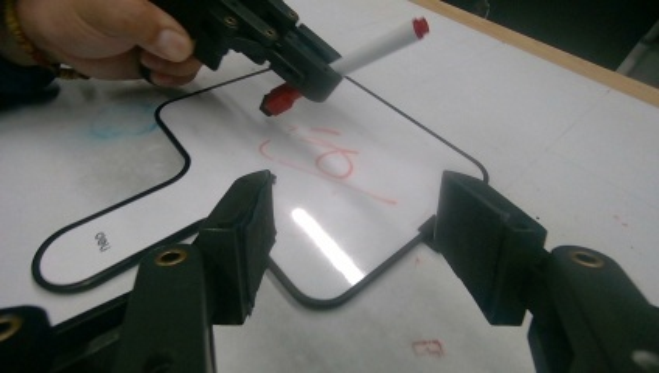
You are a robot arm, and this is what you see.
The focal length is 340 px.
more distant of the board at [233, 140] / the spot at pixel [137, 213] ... board at [233, 140]
